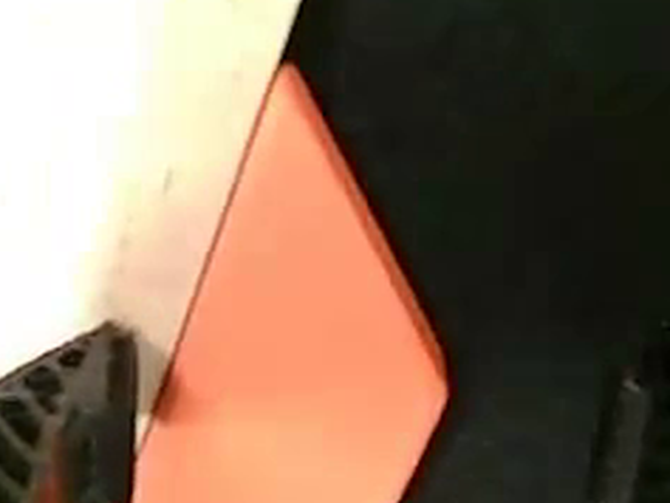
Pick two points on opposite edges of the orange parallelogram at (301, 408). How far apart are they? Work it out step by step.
Actual size ≈ 2.6 cm
Edge pixels: (173, 362), (423, 452)
Apparent size = √((423 − 173)² + (452 − 362)²) = 266 px
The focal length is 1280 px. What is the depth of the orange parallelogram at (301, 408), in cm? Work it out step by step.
Depth = focal length × actual size / apparent size = 1280 × 2.6 / 266 = 12.5 cm
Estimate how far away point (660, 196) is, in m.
0.114
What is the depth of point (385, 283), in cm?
11.8
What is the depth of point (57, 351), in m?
0.116
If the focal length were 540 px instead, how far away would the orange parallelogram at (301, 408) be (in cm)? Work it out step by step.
Depth = focal length × actual size / apparent size = 540 × 2.6 / 266 = 5.3 cm
